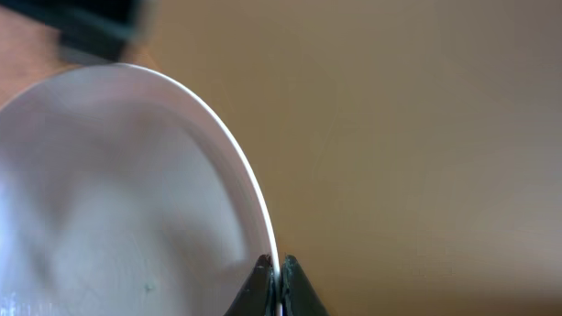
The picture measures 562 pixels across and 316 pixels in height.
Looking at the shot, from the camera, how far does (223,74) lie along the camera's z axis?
0.605 metres

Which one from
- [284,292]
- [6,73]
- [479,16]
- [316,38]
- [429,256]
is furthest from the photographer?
[429,256]

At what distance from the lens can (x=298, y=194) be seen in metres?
0.680

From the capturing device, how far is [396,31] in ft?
1.682

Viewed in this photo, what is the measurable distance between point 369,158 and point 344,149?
0.177 ft

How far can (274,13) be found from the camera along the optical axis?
0.540 metres

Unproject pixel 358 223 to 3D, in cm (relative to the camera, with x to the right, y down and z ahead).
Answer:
(17.2, 14.5, 66.5)

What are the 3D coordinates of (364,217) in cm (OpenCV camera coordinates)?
(18.3, 13.1, 65.5)

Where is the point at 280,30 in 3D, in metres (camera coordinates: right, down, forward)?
(-0.002, -0.236, 0.550)

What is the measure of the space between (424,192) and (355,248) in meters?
0.209

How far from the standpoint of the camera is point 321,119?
60.2 cm

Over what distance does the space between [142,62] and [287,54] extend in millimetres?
288

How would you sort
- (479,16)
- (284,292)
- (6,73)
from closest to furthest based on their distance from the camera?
(284,292) < (6,73) < (479,16)

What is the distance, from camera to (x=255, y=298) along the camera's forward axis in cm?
6.5

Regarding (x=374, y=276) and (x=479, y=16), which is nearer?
(x=479, y=16)

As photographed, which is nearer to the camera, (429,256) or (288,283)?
(288,283)

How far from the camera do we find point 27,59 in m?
0.373

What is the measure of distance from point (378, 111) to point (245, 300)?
0.557 metres

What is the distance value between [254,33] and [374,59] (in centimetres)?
22.7

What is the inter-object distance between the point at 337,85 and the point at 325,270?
453 mm

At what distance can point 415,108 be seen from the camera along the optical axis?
55.2cm

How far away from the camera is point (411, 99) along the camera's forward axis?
1.805 feet

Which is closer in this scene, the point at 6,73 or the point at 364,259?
the point at 6,73
